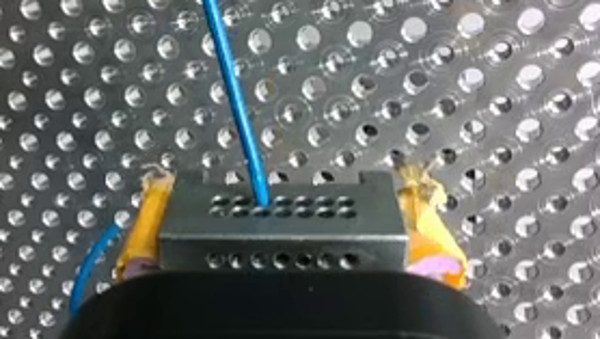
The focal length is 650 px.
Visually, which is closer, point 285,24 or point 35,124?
point 285,24

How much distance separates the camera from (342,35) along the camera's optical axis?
27.0cm

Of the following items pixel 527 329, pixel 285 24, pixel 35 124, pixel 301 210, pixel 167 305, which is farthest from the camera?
pixel 35 124

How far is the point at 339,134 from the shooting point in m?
0.29

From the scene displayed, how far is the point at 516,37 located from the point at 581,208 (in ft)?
0.25

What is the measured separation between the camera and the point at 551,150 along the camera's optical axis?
10.53 inches

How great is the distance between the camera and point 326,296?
0.09 meters

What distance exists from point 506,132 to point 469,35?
43mm

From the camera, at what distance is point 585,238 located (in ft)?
0.91

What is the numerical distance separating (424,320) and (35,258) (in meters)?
0.32

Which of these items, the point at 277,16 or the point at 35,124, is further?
the point at 35,124

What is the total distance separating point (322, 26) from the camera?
27.1 cm

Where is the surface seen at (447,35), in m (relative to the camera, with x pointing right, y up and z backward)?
(0.059, 0.053, -0.260)

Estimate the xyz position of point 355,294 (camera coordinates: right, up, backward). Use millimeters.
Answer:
(7, -17, -86)

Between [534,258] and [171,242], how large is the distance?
219 mm

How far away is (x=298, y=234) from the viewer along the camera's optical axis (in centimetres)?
10.6

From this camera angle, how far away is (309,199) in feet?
0.38

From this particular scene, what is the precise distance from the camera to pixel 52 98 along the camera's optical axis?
1.046ft

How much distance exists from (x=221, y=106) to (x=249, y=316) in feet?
0.73

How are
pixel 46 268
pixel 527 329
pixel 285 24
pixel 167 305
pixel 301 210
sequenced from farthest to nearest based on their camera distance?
1. pixel 46 268
2. pixel 527 329
3. pixel 285 24
4. pixel 301 210
5. pixel 167 305

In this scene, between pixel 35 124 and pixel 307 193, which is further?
pixel 35 124

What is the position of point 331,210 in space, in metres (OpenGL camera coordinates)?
(0.005, -0.007, -0.112)

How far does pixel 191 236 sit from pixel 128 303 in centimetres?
2.4
